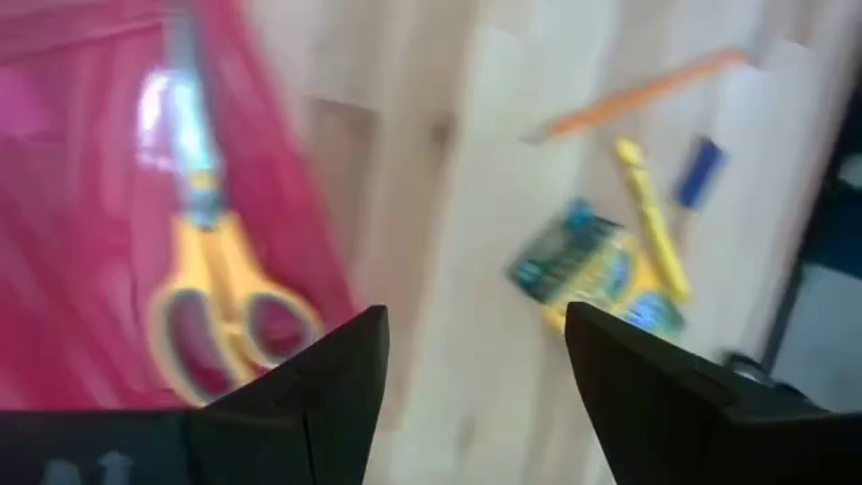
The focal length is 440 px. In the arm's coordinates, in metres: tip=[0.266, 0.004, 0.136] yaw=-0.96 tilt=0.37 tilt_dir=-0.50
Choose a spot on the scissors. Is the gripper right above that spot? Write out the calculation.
Scissors: pixel (217, 282)
Going straight down, the gripper lands at: (368, 235)
Gap right in the picture ≈ -0.078 m
Gap up in the picture ≈ -0.017 m
Picture right, in the arm's axes = (cos(yaw), sin(yaw)) = (cos(-0.96), sin(-0.96)) = (0.574, -0.819)
Picture up, in the arm's axes = (-sin(yaw), cos(yaw)) = (0.819, 0.574)
Move = gap right × picture right + gap up × picture up = -0.078 × (0.574, -0.819) + (-0.017) × (0.819, 0.574) = (-0.059, 0.054) m
Target = tip + move = (0.266, 0.004) + (-0.059, 0.054) = (0.207, 0.058) m
Distance to move = √((-0.059)² + 0.054²) = 0.080 m
Lined up (within 0.02 m)? 0.080 ≥ 0.02, so no
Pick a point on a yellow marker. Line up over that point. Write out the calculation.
Yellow marker: pixel (668, 263)
Going straight down, the gripper lands at: (368, 235)
Gap right in the picture ≈ 0.212 m
Gap up in the picture ≈ -0.031 m
Picture right, in the arm's axes = (cos(yaw), sin(yaw)) = (cos(-0.96), sin(-0.96)) = (0.574, -0.819)
Picture up, in the arm's axes = (-sin(yaw), cos(yaw)) = (0.819, 0.574)
Move = gap right × picture right + gap up × picture up = 0.212 × (0.574, -0.819) + (-0.031) × (0.819, 0.574) = (0.096, -0.191) m
Target = tip + move = (0.266, 0.004) + (0.096, -0.191) = (0.362, -0.187) m
Distance to move = √(0.096² + (-0.191)²) = 0.214 m
Lined up already (within 0.02 m)? 0.214 ≥ 0.02, so no
